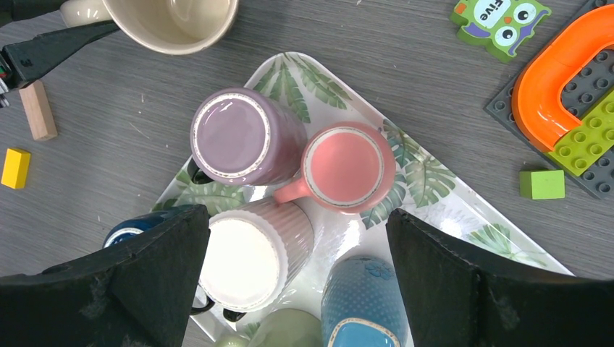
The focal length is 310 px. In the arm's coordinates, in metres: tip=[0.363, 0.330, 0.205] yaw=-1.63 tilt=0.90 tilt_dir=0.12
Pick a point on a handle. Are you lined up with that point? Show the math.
Handle: at (295, 191)
Where the gripper would land, going straight down: (322, 203)
Offset right in the image ≈ -0.024 m
Offset up in the image ≈ 0.008 m
Image right, in the arm's axes = (cos(yaw), sin(yaw)) = (cos(-1.63), sin(-1.63)) = (-0.059, -0.998)
Image up, in the arm's axes = (-sin(yaw), cos(yaw)) = (0.998, -0.059)
Move = offset right × image right + offset up × image up = -0.024 × (-0.059, -0.998) + 0.008 × (0.998, -0.059) = (0.009, 0.023) m
New position = tip + move = (0.363, 0.330) + (0.009, 0.023) = (0.372, 0.353) m
Distance to move = √(0.009² + 0.023²) = 0.025 m
Lined up (within 0.02 m)? 0.025 ≥ 0.02, so no
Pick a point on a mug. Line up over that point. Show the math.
Mug: at (348, 164)
Where the gripper would land, going straight down: (322, 203)
Offset right in the image ≈ 0.018 m
Offset up in the image ≈ 0.027 m
Image right, in the arm's axes = (cos(yaw), sin(yaw)) = (cos(-1.63), sin(-1.63)) = (-0.059, -0.998)
Image up, in the arm's axes = (-sin(yaw), cos(yaw)) = (0.998, -0.059)
Move = offset right × image right + offset up × image up = 0.018 × (-0.059, -0.998) + 0.027 × (0.998, -0.059) = (0.026, -0.020) m
New position = tip + move = (0.363, 0.330) + (0.026, -0.020) = (0.389, 0.310) m
Distance to move = √(0.026² + (-0.020)²) = 0.033 m
Lined up before the move (within 0.02 m)? 0.033 ≥ 0.02, so no
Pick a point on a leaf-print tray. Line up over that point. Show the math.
Leaf-print tray: at (290, 79)
Where the gripper would land, going straight down: (322, 203)
Offset right in the image ≈ -0.050 m
Offset up in the image ≈ 0.124 m
Image right, in the arm's axes = (cos(yaw), sin(yaw)) = (cos(-1.63), sin(-1.63)) = (-0.059, -0.998)
Image up, in the arm's axes = (-sin(yaw), cos(yaw)) = (0.998, -0.059)
Move = offset right × image right + offset up × image up = -0.050 × (-0.059, -0.998) + 0.124 × (0.998, -0.059) = (0.127, 0.043) m
New position = tip + move = (0.363, 0.330) + (0.127, 0.043) = (0.490, 0.373) m
Distance to move = √(0.127² + 0.043²) = 0.134 m
Lined up before the move (within 0.02 m)? 0.134 ≥ 0.02, so no
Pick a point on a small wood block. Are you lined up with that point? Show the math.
Small wood block: at (41, 111)
Where the gripper would land, going straight down: (322, 203)
Offset right in the image ≈ -0.378 m
Offset up in the image ≈ 0.105 m
Image right, in the arm's axes = (cos(yaw), sin(yaw)) = (cos(-1.63), sin(-1.63)) = (-0.059, -0.998)
Image up, in the arm's axes = (-sin(yaw), cos(yaw)) = (0.998, -0.059)
Move = offset right × image right + offset up × image up = -0.378 × (-0.059, -0.998) + 0.105 × (0.998, -0.059) = (0.127, 0.371) m
New position = tip + move = (0.363, 0.330) + (0.127, 0.371) = (0.490, 0.701) m
Distance to move = √(0.127² + 0.371²) = 0.392 m
Lined up (within 0.02 m)? 0.392 ≥ 0.02, so no
